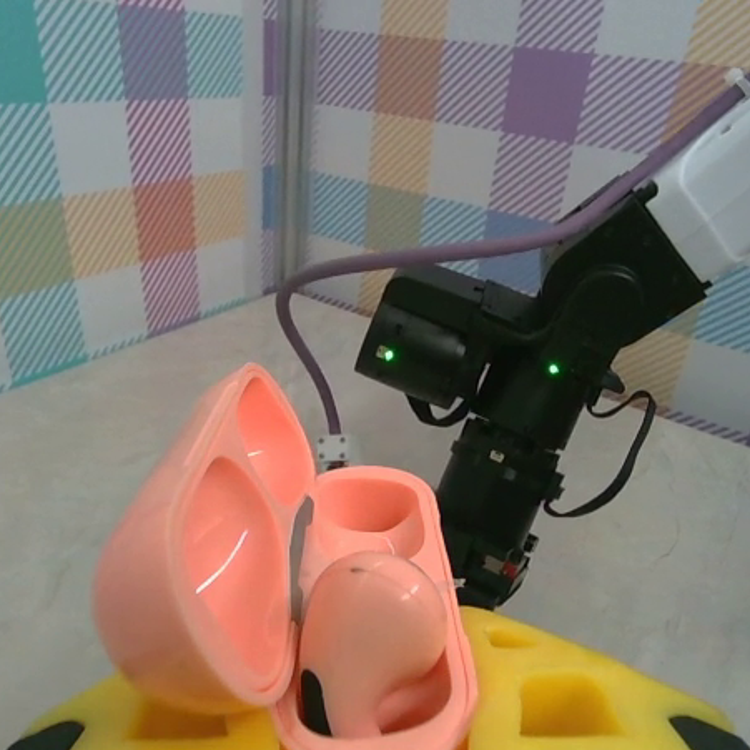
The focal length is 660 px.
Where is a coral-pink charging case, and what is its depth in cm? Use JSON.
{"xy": [190, 594], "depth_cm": 5.3}
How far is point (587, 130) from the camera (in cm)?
69.9
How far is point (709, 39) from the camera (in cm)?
61.0
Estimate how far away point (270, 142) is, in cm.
88.3
